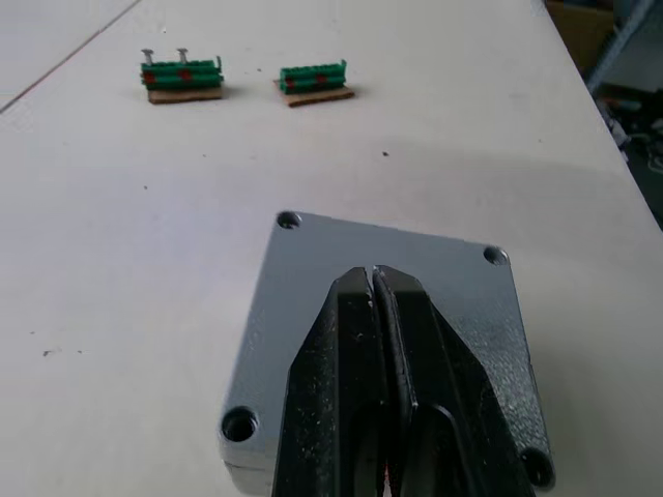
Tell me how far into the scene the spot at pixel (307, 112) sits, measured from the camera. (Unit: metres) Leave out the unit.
0.264
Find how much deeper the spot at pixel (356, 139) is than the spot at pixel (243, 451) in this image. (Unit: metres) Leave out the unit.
0.165
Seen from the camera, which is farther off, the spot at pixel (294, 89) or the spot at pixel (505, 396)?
spot at pixel (294, 89)
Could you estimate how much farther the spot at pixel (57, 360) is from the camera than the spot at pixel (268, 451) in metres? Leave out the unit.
0.059
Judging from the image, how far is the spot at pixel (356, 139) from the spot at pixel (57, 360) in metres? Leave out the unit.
0.191
